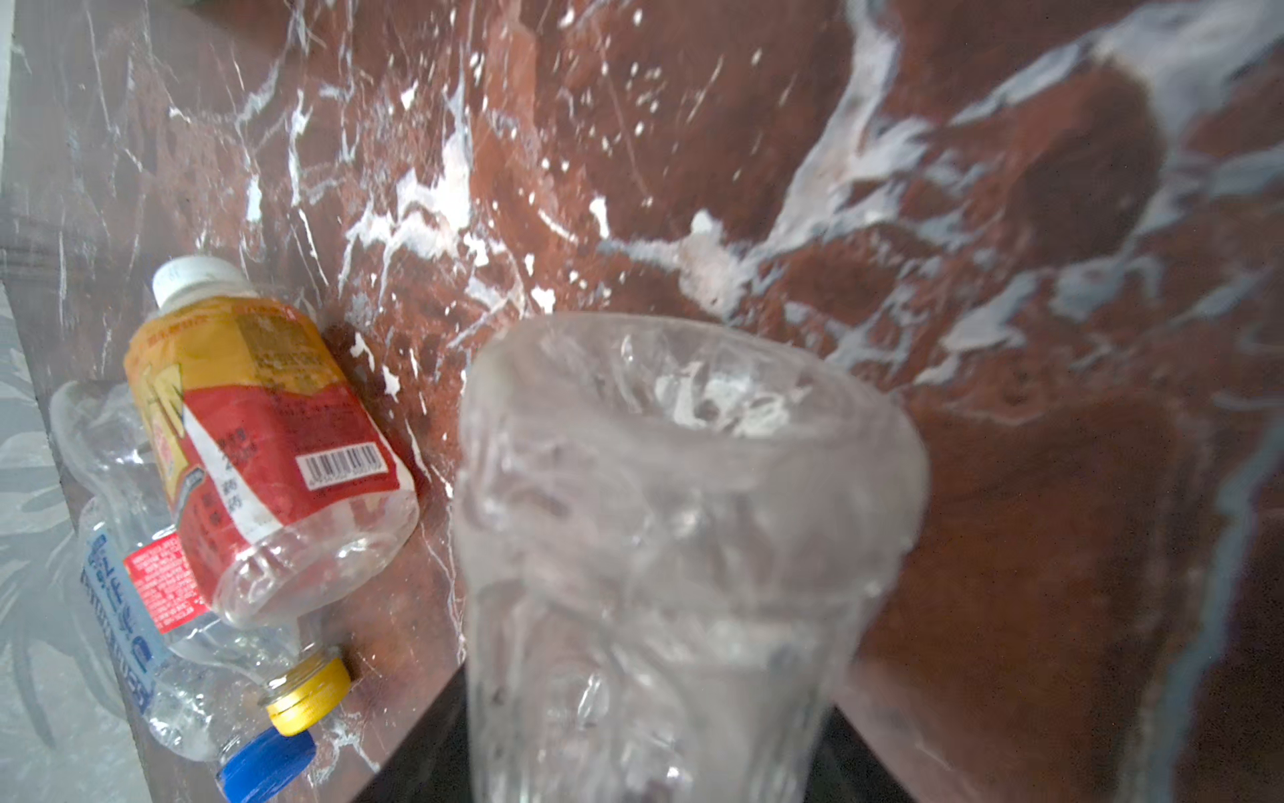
Give the true size of the yellow-and-red labelled bottle along its longest axis. No need to be exact. Tell me briefly.
It measures roughly 5 inches.

From this vantage point, how far off is the white cap seen at (189, 272)? No need to be exact. Tell me briefly.
I'd say 7 inches.

how far away is the yellow cap seen at (309, 690) from the yellow-and-red labelled bottle seen at (287, 480)
No need to be exact. Tell me briefly.
Just about 5 inches.

